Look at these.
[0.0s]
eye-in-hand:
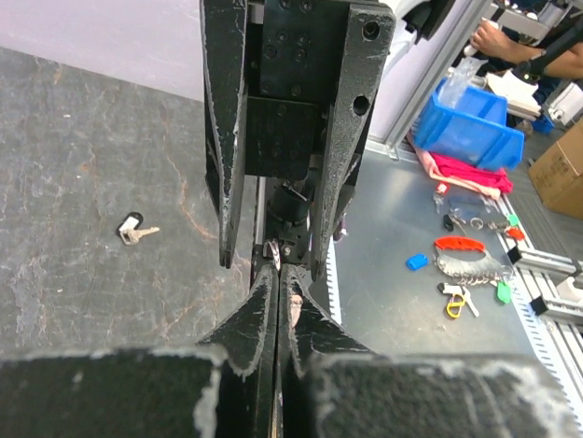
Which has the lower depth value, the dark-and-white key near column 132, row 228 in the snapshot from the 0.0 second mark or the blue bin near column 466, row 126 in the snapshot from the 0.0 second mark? the dark-and-white key
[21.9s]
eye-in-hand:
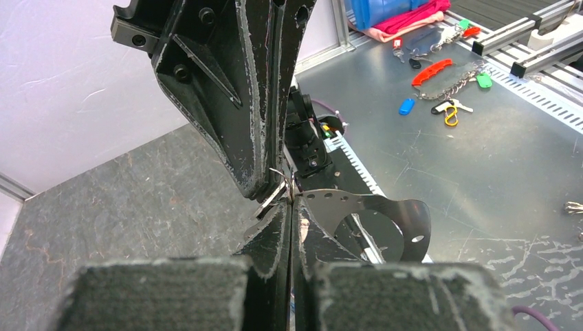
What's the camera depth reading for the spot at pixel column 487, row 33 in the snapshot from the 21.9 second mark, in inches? 28.5 inches
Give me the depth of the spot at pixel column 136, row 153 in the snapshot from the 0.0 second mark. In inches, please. 25.4 inches
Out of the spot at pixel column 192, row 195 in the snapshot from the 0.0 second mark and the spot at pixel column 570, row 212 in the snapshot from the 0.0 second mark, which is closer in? the spot at pixel column 192, row 195 in the snapshot from the 0.0 second mark
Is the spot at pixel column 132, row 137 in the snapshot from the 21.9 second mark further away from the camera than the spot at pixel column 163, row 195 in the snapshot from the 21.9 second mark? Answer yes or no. yes
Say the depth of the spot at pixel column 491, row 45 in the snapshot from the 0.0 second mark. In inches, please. 49.7 inches
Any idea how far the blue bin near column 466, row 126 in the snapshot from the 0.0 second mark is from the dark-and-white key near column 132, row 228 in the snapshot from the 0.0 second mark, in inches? 27.0 inches
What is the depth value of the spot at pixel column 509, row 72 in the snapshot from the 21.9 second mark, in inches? 24.5 inches
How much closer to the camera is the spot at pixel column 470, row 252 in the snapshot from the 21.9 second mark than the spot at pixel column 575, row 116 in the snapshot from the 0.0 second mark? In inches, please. 130.7 inches
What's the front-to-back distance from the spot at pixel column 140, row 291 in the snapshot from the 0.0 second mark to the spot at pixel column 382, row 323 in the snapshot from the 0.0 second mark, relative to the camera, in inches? 3.5 inches
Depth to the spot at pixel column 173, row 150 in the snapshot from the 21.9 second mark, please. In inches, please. 30.5 inches
